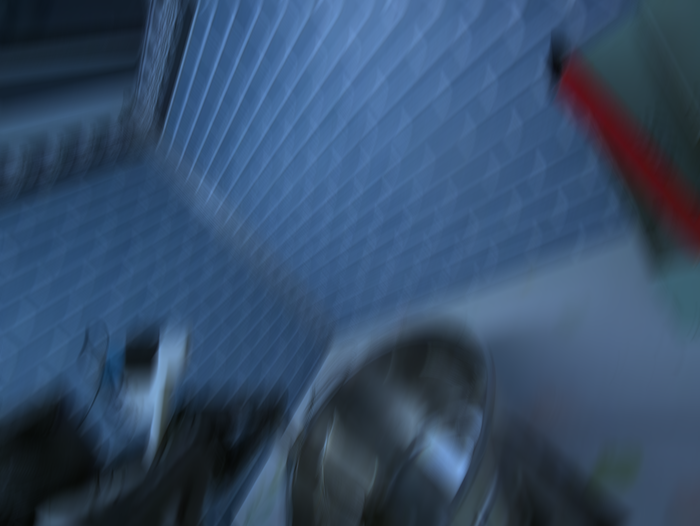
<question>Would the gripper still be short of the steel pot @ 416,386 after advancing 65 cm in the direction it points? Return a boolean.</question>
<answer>false</answer>
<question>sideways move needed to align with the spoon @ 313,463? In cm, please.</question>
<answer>left: 3.2</answer>
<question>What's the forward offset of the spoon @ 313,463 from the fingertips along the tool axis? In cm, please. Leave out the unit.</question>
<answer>14.0</answer>
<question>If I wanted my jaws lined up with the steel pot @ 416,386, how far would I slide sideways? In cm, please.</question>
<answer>right: 11.3</answer>
